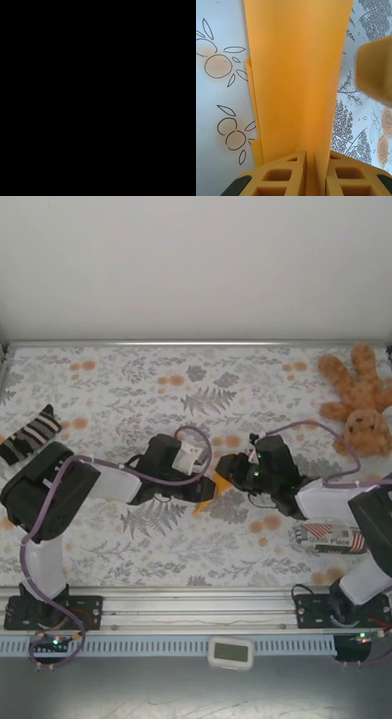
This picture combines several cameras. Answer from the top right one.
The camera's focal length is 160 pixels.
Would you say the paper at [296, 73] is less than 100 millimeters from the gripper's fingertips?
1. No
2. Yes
2
